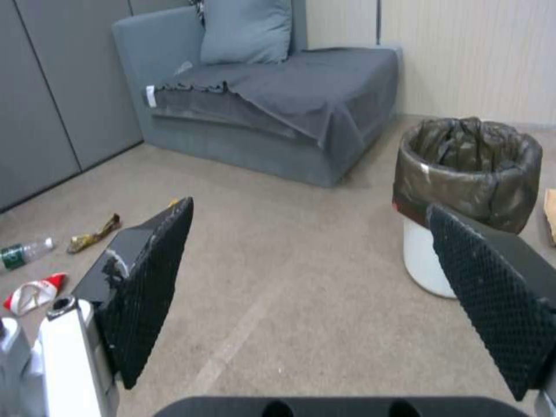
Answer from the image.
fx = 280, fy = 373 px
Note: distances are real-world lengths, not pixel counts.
From the spot at pixel (24, 207) to the spot at pixel (72, 36) it is 0.74m.
Straight-line distance, the spot at pixel (102, 167) to the spot at pixel (387, 73): 1.64m.
From the viewpoint of this photo, the spot at pixel (72, 36) is 1.57m away.
